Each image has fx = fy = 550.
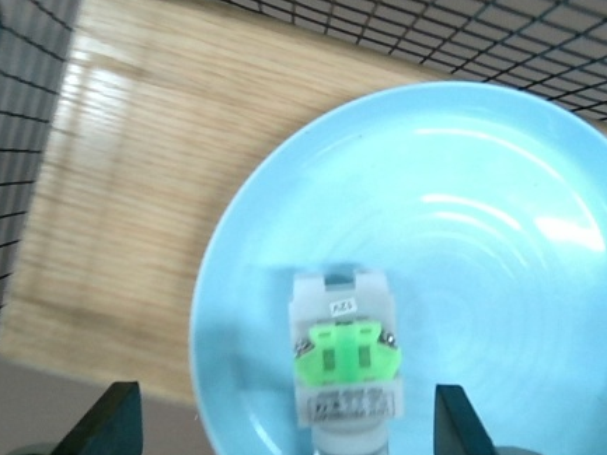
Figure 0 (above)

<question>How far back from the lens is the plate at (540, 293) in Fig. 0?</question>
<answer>20.9 centimetres</answer>
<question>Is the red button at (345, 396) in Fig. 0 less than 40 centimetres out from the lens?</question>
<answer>Yes</answer>
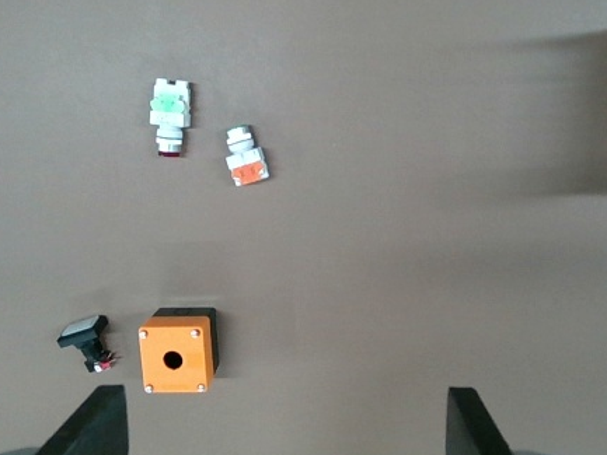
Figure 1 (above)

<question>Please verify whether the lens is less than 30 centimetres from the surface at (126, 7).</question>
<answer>No</answer>
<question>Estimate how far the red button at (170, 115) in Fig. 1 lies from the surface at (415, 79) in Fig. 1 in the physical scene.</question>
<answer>26.8 centimetres</answer>
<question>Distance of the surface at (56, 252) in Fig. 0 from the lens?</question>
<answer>20.9 centimetres</answer>
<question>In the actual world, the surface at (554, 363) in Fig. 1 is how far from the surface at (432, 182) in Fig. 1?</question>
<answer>26.4 centimetres</answer>
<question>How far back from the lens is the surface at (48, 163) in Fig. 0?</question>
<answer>20.5 centimetres</answer>
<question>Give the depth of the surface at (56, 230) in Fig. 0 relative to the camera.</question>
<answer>20.8 centimetres</answer>
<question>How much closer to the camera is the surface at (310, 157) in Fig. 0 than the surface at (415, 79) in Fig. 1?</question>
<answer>39.1 centimetres</answer>
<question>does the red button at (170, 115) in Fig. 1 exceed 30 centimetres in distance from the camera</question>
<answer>Yes</answer>
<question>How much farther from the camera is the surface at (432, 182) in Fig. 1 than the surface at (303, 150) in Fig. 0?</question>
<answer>41.6 centimetres</answer>
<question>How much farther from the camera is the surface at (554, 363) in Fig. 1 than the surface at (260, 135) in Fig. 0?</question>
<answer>43.2 centimetres</answer>
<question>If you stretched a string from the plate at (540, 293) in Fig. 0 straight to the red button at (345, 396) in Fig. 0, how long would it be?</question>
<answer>8.8 centimetres</answer>
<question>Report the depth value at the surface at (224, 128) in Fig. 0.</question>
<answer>20.6 centimetres</answer>
